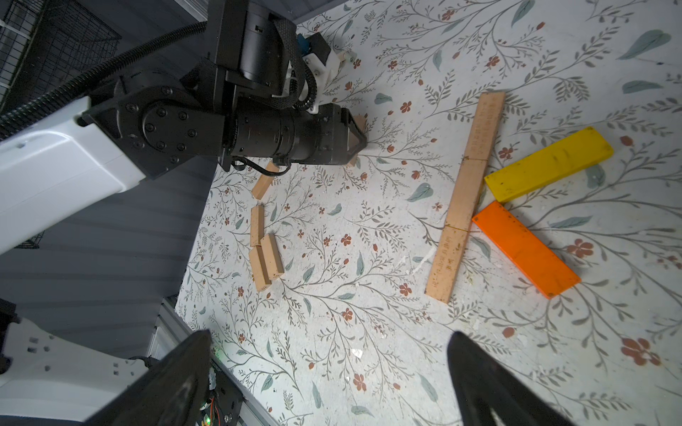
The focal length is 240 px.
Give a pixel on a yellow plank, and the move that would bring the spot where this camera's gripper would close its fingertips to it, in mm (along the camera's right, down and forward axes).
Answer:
[549,164], offset (208, -90, 131)

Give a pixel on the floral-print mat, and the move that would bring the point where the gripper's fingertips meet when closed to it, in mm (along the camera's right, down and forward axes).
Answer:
(333, 206), offset (4, -54, 292)

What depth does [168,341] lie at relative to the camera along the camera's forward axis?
23.30 inches

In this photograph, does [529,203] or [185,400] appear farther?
[529,203]

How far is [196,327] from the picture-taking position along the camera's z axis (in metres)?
0.534

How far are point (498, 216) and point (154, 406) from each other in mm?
283

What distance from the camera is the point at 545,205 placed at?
233mm

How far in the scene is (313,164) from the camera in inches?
11.78

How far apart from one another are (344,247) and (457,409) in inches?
8.17

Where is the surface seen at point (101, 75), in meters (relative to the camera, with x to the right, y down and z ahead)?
(-0.182, -0.100, 0.190)

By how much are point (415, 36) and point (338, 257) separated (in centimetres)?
33.7

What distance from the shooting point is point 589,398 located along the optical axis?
191 mm

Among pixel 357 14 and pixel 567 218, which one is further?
pixel 357 14

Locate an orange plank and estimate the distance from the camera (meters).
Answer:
(526, 249), 0.222 meters

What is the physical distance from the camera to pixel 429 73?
0.339m

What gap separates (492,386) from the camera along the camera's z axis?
70mm

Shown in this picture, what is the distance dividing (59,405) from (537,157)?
0.546 metres

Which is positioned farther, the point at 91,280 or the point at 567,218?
the point at 91,280

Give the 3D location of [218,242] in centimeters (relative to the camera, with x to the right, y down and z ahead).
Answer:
(-26.2, 7.4, 56.1)

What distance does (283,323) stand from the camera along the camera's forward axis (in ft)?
1.291
